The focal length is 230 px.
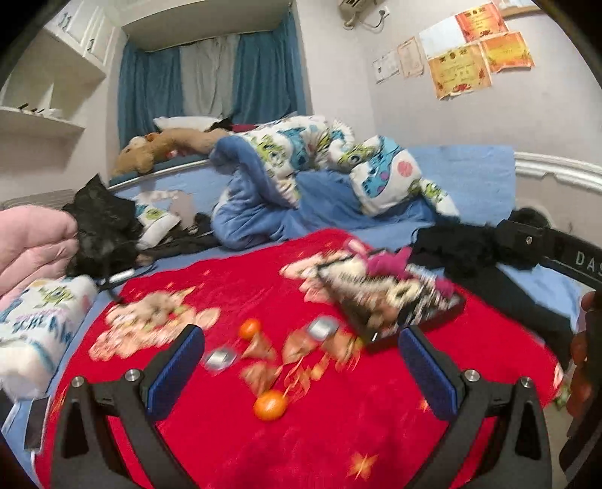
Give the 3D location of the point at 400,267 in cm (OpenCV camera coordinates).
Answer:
(21.1, 2.0, 46.2)

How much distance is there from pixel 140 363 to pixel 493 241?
0.890m

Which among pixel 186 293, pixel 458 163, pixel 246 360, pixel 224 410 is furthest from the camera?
pixel 458 163

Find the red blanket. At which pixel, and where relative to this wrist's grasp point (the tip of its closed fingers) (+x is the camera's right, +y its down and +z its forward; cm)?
(358, 425), offset (6.6, 16.2, 8.1)

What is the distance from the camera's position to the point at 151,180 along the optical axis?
1183 millimetres

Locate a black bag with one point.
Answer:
(102,230)

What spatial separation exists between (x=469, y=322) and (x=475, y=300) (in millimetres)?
75

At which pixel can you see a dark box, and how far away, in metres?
[444, 312], 0.323 metres

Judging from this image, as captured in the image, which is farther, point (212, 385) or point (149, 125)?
point (149, 125)

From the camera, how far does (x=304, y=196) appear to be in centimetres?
106.4

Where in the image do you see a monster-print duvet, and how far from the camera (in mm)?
(301, 158), 1126 mm

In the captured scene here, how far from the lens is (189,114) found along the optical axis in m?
1.559

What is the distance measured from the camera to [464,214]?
35.20 inches

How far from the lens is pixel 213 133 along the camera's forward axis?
113.6 cm

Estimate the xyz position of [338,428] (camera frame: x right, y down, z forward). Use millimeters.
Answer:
(43, 200, 213)

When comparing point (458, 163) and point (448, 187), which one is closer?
point (458, 163)

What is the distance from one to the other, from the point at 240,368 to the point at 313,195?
2.916 feet

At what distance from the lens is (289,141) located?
1.032 metres

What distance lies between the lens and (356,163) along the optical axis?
1088 mm

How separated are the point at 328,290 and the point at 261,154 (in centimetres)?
69.7

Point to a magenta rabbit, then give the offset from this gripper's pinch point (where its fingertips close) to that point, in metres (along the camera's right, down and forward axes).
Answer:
(384, 261), offset (0.169, -0.026, 0.320)

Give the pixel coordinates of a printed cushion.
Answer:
[38,324]

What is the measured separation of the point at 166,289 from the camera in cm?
64.6
